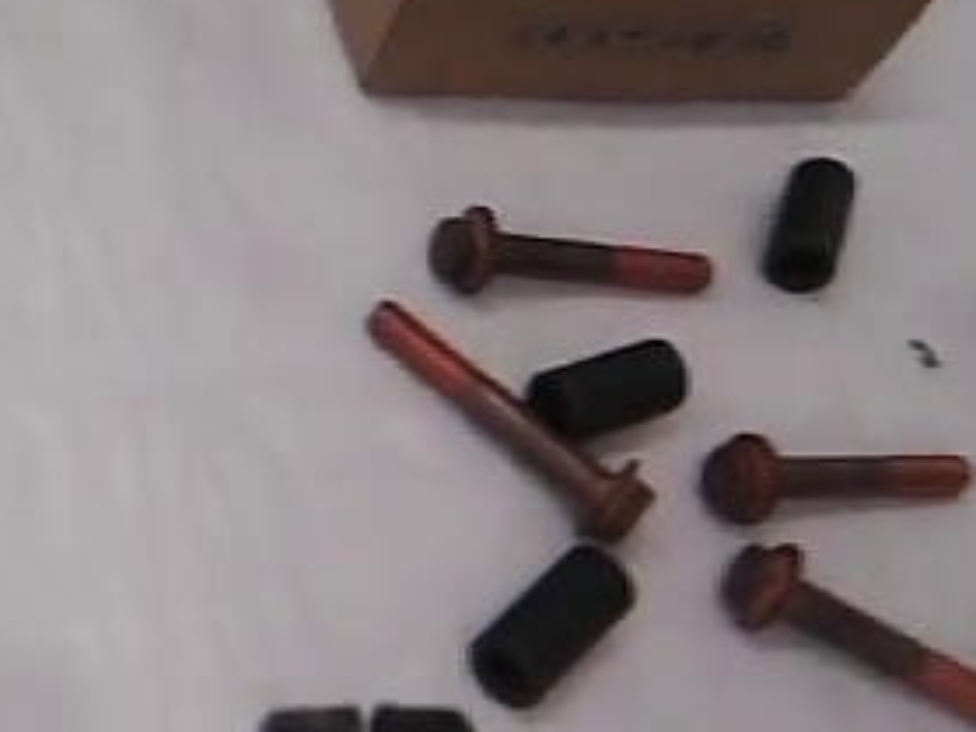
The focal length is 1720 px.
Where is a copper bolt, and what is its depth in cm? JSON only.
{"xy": [603, 495], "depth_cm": 35.3}
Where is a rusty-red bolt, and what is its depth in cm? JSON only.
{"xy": [743, 478], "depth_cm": 36.8}
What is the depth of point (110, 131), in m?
0.372
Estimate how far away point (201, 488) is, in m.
0.334
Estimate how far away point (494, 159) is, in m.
0.405
